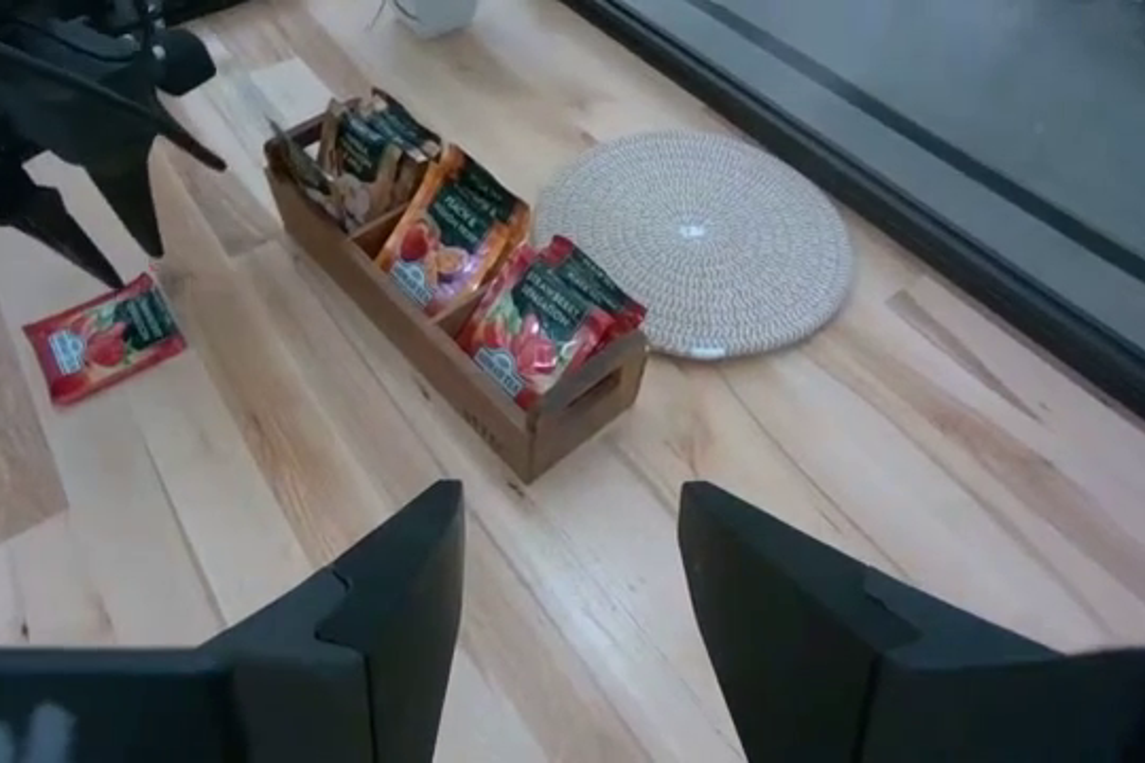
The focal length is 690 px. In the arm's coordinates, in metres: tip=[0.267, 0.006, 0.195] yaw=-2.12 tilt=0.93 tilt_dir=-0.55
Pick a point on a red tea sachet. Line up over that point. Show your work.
Red tea sachet: pixel (115, 335)
Spot straight below the gripper: (528, 705)
Error right in the image ≈ -0.236 m
Error up in the image ≈ 0.194 m
Image right, in the arm's axes = (cos(yaw), sin(yaw)) = (cos(-2.12), sin(-2.12)) = (-0.522, -0.853)
Image up, in the arm's axes = (-sin(yaw), cos(yaw)) = (0.853, -0.522)
Move = error right × image right + error up × image up = -0.236 × (-0.522, -0.853) + 0.194 × (0.853, -0.522) = (0.289, 0.100) m
Goal = tip + move = (0.267, 0.006) + (0.289, 0.100) = (0.556, 0.106) m
Length of the move = √(0.289² + 0.100²) = 0.306 m
Lined up before moving (within 0.02 m)? 0.306 ≥ 0.02, so no
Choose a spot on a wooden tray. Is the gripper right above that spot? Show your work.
Wooden tray: pixel (535, 435)
Spot straight below the gripper: (528, 705)
Error right in the image ≈ 0.003 m
Error up in the image ≈ 0.108 m
Image right, in the arm's axes = (cos(yaw), sin(yaw)) = (cos(-2.12), sin(-2.12)) = (-0.522, -0.853)
Image up, in the arm's axes = (-sin(yaw), cos(yaw)) = (0.853, -0.522)
Move = error right × image right + error up × image up = 0.003 × (-0.522, -0.853) + 0.108 × (0.853, -0.522) = (0.091, -0.059) m
Goal = tip + move = (0.267, 0.006) + (0.091, -0.059) = (0.358, -0.053) m
Length of the move = √(0.091² + (-0.059)²) = 0.108 m
Lined up (within 0.02 m)? 0.108 ≥ 0.02, so no
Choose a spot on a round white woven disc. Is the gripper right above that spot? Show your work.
Round white woven disc: pixel (709, 229)
Spot straight below the gripper: (528, 705)
Error right in the image ≈ 0.117 m
Error up in the image ≈ 0.276 m
Image right, in the arm's axes = (cos(yaw), sin(yaw)) = (cos(-2.12), sin(-2.12)) = (-0.522, -0.853)
Image up, in the arm's axes = (-sin(yaw), cos(yaw)) = (0.853, -0.522)
Move = error right × image right + error up × image up = 0.117 × (-0.522, -0.853) + 0.276 × (0.853, -0.522) = (0.174, -0.244) m
Goal = tip + move = (0.267, 0.006) + (0.174, -0.244) = (0.441, -0.238) m
Length of the move = √(0.174² + (-0.244)²) = 0.300 m
Lined up (within 0.02 m)? 0.300 ≥ 0.02, so no
